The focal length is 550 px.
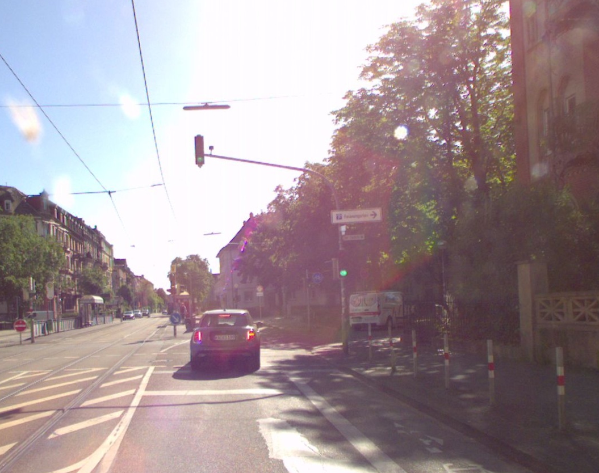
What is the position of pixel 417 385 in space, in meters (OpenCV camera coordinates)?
(1.94, 2.55, 9.67)

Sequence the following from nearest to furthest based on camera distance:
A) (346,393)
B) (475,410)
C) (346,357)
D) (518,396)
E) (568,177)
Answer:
(475,410), (518,396), (346,393), (346,357), (568,177)

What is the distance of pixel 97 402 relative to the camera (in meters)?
8.08

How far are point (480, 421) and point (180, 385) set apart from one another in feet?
17.9

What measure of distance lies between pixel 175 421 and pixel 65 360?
1038cm

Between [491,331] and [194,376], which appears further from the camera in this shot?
[491,331]

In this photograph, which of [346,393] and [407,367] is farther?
[407,367]

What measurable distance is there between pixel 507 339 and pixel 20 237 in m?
55.8

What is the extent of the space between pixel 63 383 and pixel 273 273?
2219 inches

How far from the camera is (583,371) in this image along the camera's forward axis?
10.1 metres

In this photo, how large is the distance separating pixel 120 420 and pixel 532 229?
900 centimetres

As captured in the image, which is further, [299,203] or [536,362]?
[299,203]

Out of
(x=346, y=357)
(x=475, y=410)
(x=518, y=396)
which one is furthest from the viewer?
(x=346, y=357)

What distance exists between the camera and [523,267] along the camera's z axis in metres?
12.2

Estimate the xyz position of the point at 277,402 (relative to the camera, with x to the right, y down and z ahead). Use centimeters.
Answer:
(-38, 258, 843)

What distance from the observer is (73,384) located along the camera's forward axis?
10.3 m

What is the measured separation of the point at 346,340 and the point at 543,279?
438 inches

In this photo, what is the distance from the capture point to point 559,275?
1284cm

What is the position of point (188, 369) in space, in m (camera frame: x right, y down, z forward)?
(-2.72, 3.14, 12.69)

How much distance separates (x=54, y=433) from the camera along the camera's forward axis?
239 inches

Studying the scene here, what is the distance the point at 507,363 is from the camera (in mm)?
11787

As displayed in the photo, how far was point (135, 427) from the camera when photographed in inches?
258

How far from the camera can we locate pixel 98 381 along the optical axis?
1048cm
